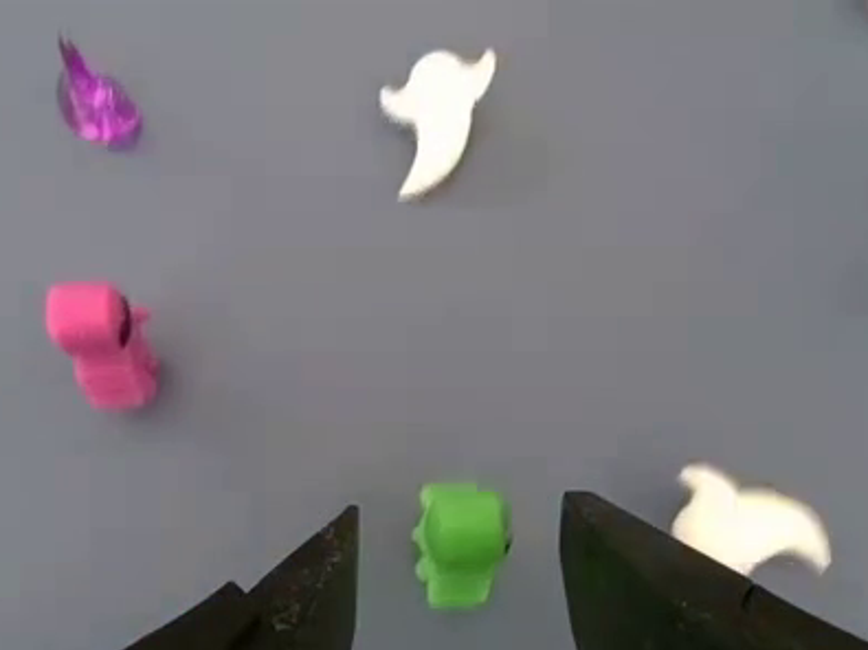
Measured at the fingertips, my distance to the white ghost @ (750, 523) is 6.1 cm.
